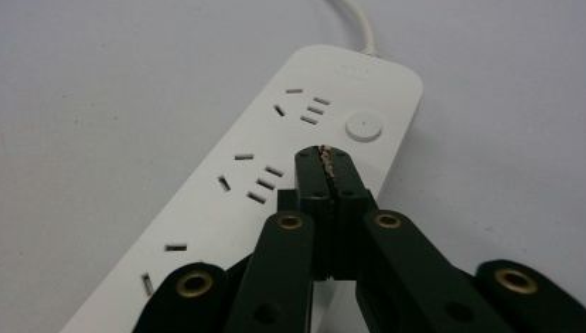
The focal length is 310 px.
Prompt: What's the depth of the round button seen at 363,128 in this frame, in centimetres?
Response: The distance from the camera to the round button seen at 363,128 comes out to 12.6 centimetres.

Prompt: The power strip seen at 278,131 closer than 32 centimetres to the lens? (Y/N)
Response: Y

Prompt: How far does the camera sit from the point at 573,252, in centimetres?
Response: The point at 573,252 is at a depth of 12.5 centimetres.

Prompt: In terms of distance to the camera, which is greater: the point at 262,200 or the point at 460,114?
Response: Of the point at 262,200 and the point at 460,114, the one with the larger depth is the point at 460,114.

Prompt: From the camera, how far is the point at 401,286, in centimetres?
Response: The z-distance from the camera to the point at 401,286 is 5.5 centimetres.

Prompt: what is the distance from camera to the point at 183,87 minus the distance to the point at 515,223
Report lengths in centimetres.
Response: In this image, the point at 183,87 is behind the point at 515,223 by roughly 6.2 centimetres.

